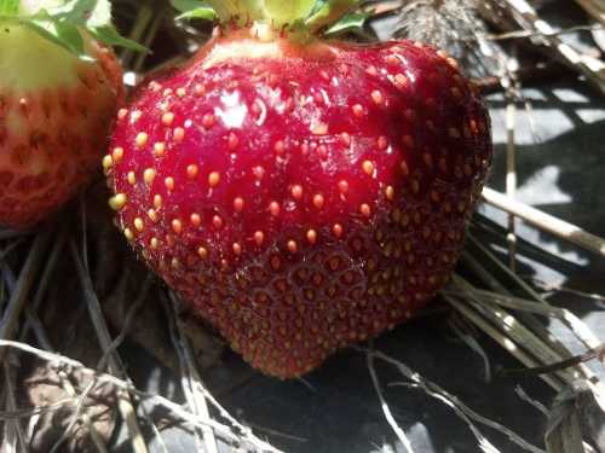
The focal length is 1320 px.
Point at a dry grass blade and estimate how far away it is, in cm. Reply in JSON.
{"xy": [502, 340], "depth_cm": 14.5}
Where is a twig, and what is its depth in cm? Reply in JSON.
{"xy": [511, 178], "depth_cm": 15.9}
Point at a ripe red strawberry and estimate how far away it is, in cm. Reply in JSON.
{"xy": [300, 189], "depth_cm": 12.9}
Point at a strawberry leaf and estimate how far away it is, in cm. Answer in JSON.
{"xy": [116, 39], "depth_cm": 14.1}
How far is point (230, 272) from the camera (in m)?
0.13
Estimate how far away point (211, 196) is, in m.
0.13
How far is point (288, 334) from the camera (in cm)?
13.8
